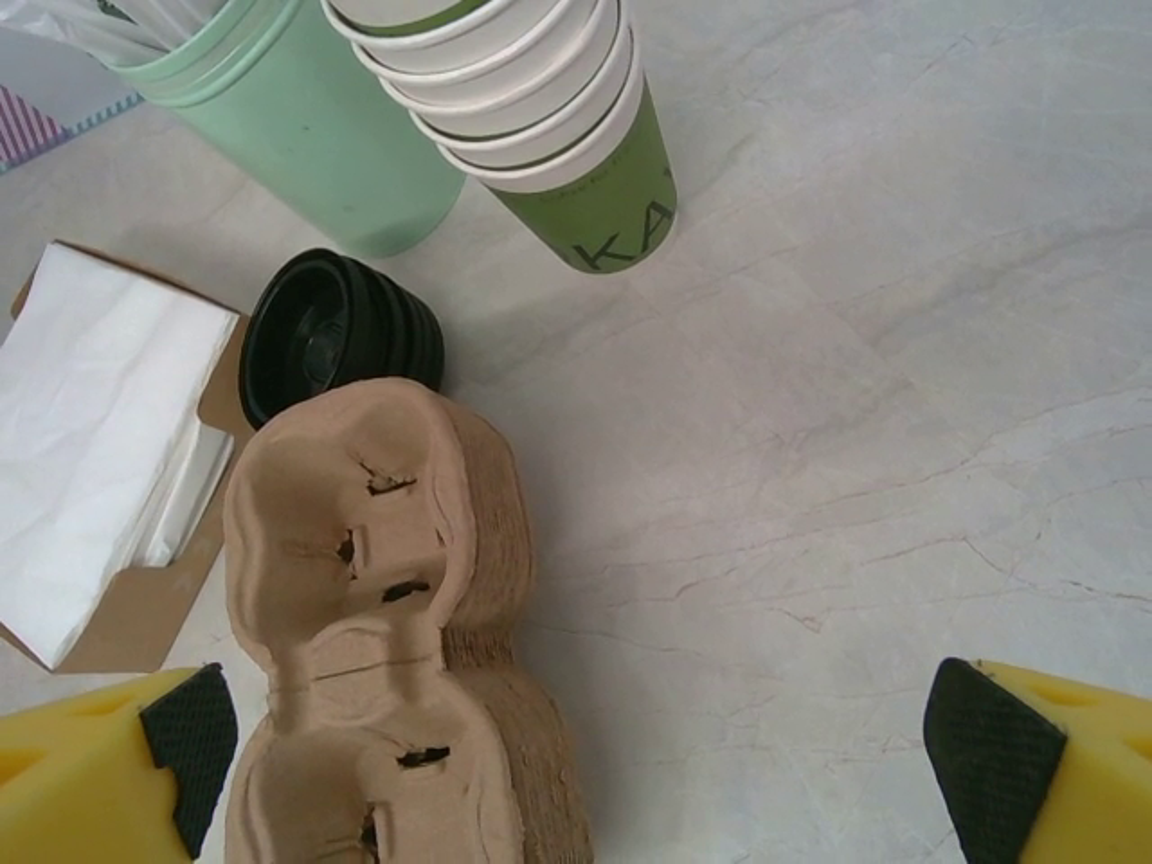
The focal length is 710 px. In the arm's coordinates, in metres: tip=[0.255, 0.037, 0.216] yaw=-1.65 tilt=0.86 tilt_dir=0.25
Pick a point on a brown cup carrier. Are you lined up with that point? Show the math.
Brown cup carrier: at (360, 594)
Spot straight below the gripper: (766, 690)
Offset right in the image ≈ -0.153 m
Offset up in the image ≈ 0.039 m
Image right, in the arm's axes = (cos(yaw), sin(yaw)) = (cos(-1.65), sin(-1.65)) = (-0.079, -0.997)
Image up, in the arm's axes = (-sin(yaw), cos(yaw)) = (0.997, -0.079)
Move = offset right * image right + offset up * image up = -0.153 * (-0.079, -0.997) + 0.039 * (0.997, -0.079) = (0.051, 0.149) m
New position = tip + move = (0.255, 0.037) + (0.051, 0.149) = (0.306, 0.186) m
Length of the move = sqrt(0.051^2 + 0.149^2) = 0.157 m
Lined up (within 0.02 m)? 0.157 >= 0.02, so no
